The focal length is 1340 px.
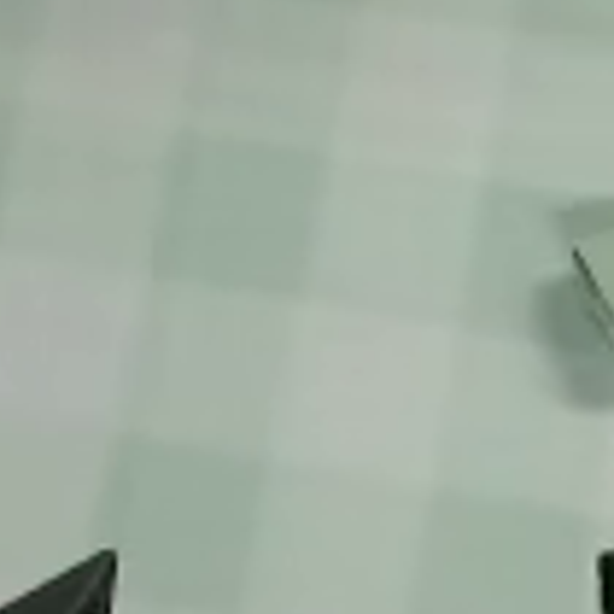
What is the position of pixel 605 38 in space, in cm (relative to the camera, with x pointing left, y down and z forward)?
(-7.7, -6.9, 34.4)

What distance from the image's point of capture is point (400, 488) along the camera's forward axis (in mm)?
323

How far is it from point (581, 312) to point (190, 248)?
0.10m

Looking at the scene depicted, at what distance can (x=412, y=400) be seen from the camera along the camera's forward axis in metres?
0.33

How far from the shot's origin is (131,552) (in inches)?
12.72

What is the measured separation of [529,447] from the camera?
32.4cm

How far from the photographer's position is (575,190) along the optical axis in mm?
336

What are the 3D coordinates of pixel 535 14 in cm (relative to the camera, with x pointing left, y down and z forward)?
(-5.9, -7.5, 34.6)

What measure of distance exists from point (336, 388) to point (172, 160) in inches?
2.82

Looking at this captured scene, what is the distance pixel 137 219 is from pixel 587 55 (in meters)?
0.12

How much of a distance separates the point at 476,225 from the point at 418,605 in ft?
0.31

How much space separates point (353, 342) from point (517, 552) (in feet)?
0.21

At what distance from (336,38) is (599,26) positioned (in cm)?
6.8

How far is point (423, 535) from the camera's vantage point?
32.1cm

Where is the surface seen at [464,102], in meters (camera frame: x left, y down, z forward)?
(-0.040, -0.052, 0.341)

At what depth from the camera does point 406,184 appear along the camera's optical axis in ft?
1.11

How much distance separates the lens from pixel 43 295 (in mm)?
337

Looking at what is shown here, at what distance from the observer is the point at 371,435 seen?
32.6 centimetres
